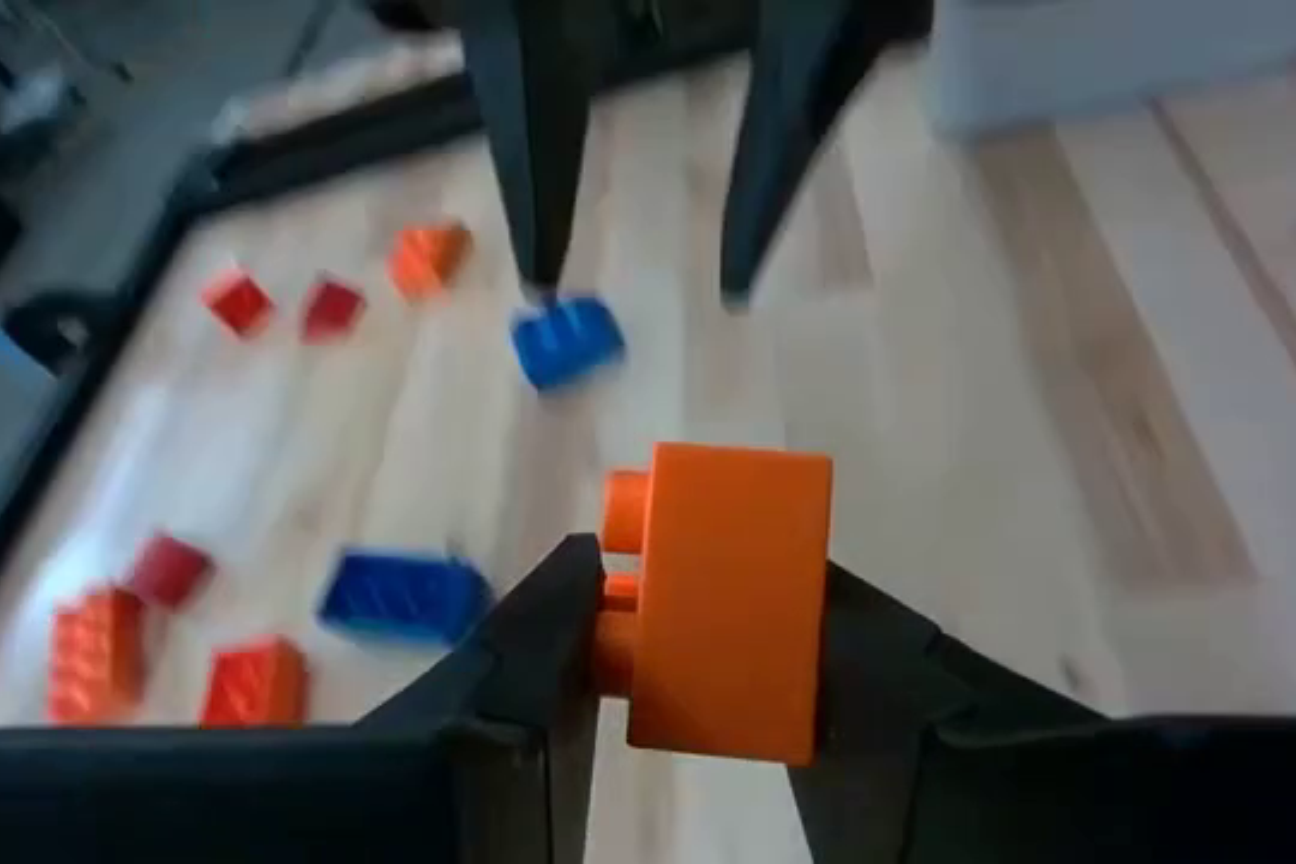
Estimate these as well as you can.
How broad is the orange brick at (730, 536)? 0.019 m.
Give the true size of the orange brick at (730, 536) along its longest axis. 0.031 m.
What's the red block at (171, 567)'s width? 0.030 m.
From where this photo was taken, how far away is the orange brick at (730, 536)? 0.080 m.
